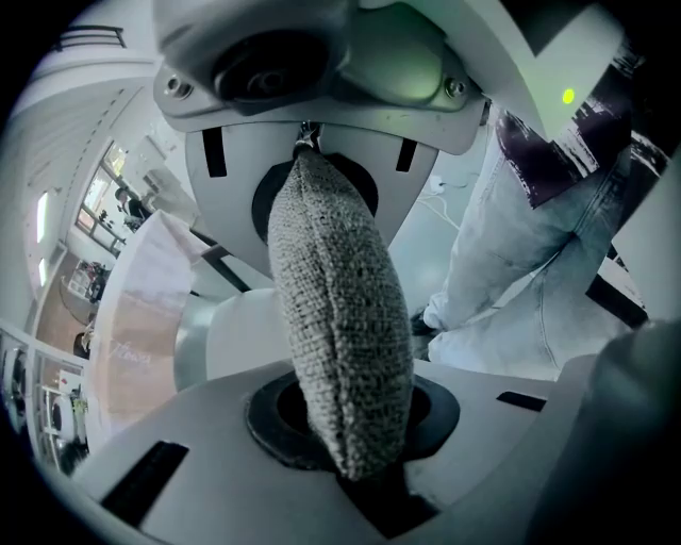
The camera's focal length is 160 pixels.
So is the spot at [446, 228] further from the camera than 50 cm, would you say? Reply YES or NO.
YES
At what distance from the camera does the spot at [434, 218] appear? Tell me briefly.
102.2 cm from the camera.
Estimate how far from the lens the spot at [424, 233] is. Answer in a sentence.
That's 98.7 cm.
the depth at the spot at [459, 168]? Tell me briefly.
Approximately 123.5 cm.
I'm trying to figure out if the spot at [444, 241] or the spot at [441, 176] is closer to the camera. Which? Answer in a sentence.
The nearer one is the spot at [444, 241].
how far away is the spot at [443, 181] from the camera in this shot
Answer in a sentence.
The camera is 117.7 cm from the spot at [443, 181].
